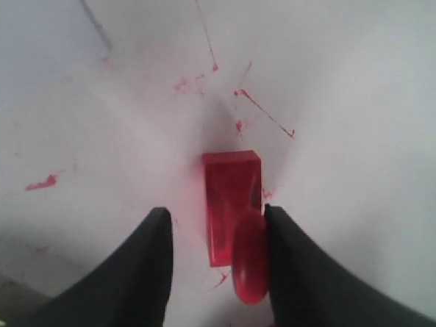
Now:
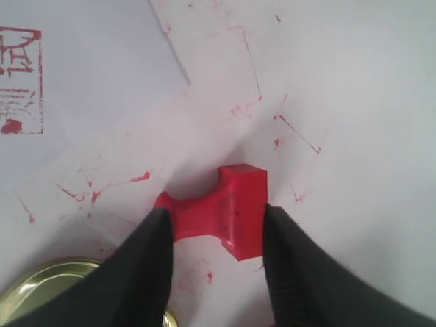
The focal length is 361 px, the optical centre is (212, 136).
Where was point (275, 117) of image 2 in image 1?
[236, 93]
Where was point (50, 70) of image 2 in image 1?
out of view
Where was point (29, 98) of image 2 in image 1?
out of view
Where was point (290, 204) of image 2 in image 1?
hidden
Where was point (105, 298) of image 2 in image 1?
on the gripper
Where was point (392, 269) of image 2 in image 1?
[377, 265]
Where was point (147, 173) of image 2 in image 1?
[52, 177]
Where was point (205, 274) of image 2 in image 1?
hidden
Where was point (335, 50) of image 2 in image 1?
[312, 5]
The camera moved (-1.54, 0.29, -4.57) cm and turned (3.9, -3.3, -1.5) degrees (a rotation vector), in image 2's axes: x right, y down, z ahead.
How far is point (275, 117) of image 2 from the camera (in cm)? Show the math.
In image 1: (236, 93)
Lens distortion: small
With the camera's turn undone = (236, 93) rotated by (-3.9, 3.3, 1.5) degrees = (258, 119)
Shift in x = 258 - 275 = -17 px
Pixels from centre = 258 - 212 = 46 px
Depth = (focal length · move right - pixels from centre · move ahead) / shift = (361 · (-1.54) - 46 · (-4.57)) / (-17) = (-555.94 - (-210.22)) / (-17) = -345.72 / (-17) = 20.3 cm
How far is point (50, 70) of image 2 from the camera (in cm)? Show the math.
In image 1: out of view, so can't triangulate
Estimated depth ≈ 14.4 cm
